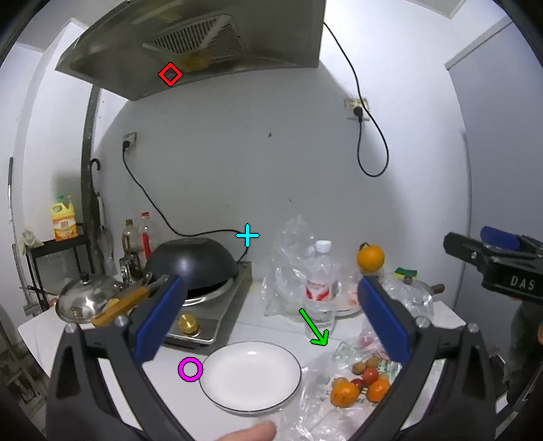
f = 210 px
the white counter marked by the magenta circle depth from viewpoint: 12.0 in
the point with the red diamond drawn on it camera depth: 26.8 in
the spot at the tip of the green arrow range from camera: 15.3 in
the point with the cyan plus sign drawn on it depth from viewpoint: 29.6 in
